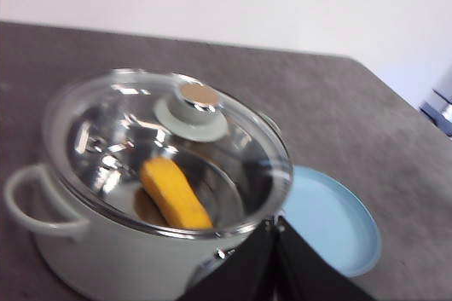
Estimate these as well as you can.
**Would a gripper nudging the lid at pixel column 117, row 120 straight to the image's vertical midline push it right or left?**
right

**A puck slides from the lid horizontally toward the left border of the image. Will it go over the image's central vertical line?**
no

